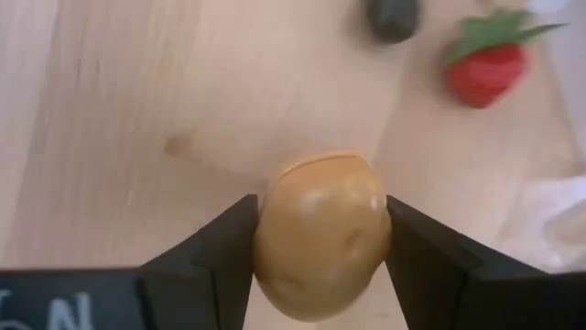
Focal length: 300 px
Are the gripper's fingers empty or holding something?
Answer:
Holding something
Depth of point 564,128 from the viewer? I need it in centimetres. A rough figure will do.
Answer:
17
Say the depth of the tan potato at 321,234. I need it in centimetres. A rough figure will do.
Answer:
8
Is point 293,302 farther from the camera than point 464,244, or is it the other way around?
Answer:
point 293,302
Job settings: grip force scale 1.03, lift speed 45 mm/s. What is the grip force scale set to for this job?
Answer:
1.03
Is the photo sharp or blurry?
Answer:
Somewhat blurry
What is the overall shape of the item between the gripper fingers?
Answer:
Roundish and slightly lumpy
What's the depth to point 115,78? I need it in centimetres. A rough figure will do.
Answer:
11
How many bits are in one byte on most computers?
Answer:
Eight
